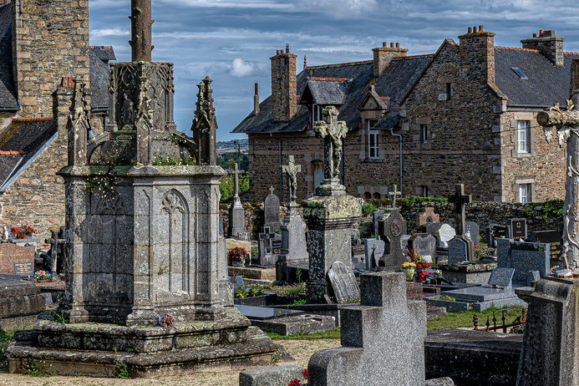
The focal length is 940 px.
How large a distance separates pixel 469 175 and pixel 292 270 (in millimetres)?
18113

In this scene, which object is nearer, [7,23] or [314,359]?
[314,359]

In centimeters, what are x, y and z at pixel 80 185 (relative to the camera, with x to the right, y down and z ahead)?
(-276, -11, 1241)

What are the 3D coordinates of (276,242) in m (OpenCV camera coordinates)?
(-0.34, 1.21, 23.45)

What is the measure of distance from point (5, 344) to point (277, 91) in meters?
31.6

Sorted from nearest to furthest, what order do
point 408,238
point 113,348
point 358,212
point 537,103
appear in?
1. point 113,348
2. point 358,212
3. point 408,238
4. point 537,103

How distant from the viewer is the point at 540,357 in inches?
264

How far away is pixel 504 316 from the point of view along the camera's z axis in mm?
11339

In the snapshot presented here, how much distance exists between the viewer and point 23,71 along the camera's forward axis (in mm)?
31457

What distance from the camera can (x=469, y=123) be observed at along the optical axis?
35.9m

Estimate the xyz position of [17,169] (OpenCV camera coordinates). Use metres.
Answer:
(-8.12, -0.72, 28.02)

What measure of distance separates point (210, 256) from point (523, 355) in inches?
210

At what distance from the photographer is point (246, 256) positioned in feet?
77.3

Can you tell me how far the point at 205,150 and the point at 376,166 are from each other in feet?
94.4

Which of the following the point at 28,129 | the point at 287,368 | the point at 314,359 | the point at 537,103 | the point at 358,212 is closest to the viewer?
the point at 314,359

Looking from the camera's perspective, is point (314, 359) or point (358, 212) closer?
point (314, 359)

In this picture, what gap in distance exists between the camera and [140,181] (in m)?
11.1

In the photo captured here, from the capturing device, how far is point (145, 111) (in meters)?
11.2

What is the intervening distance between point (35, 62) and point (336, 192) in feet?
60.3

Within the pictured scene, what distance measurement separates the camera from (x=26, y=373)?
1122 centimetres

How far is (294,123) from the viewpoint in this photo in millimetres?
42721

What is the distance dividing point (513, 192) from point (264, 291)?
1924cm

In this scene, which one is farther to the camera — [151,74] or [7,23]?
[7,23]
